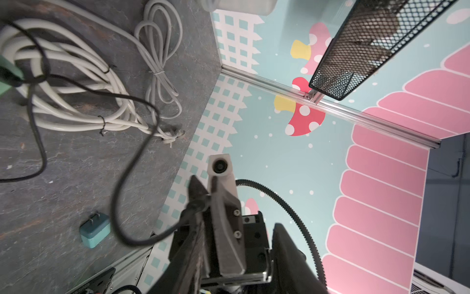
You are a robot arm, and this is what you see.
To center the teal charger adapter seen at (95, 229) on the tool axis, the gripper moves 26.6 centimeters left and 18.7 centimeters down.
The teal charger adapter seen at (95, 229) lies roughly 35.5 centimeters from the fingertips.
